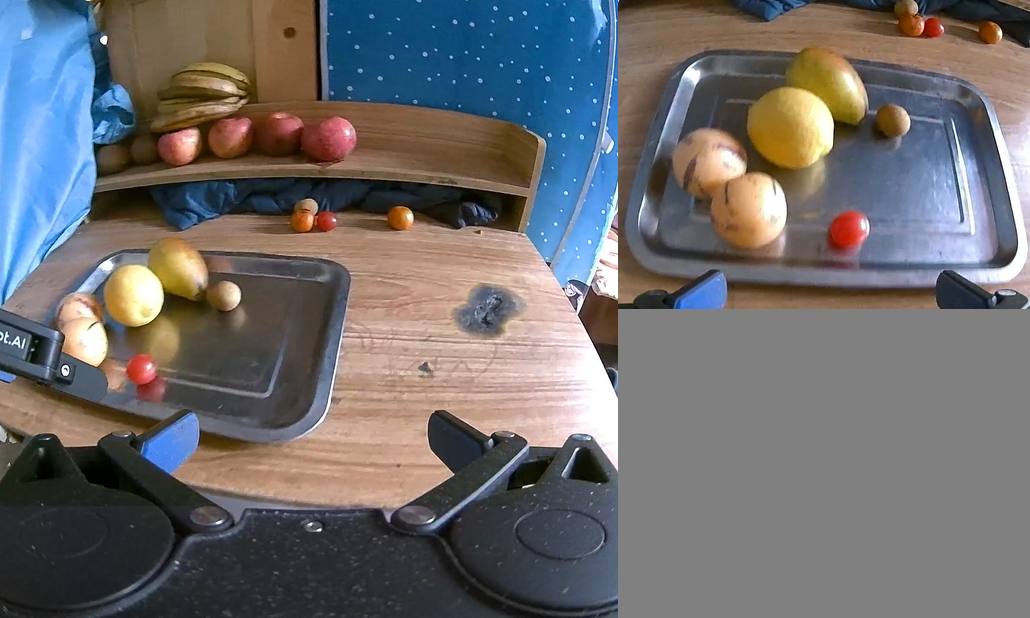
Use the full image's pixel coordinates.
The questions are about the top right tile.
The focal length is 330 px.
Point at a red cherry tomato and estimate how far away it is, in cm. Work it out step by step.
Pixel: (850, 228)
Edge pixels: (829, 228), (868, 228)
Apparent size = 868 - 829 = 39 px
Physical size: about 2.6 cm
Depth = focal length * physical size / apparent size = 330 * 2.6 / 39 = 22.0 cm
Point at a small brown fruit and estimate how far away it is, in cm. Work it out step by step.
Pixel: (893, 118)
Edge pixels: (875, 121), (911, 121)
Apparent size = 911 - 875 = 36 px
Physical size: about 2.9 cm
Depth = focal length * physical size / apparent size = 330 * 2.9 / 36 = 26.6 cm
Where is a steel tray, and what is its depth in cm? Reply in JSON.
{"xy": [996, 170], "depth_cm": 26.9}
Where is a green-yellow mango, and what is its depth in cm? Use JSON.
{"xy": [828, 82], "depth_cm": 23.6}
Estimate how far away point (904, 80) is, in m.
0.297
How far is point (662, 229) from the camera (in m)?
0.214
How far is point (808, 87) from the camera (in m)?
0.238
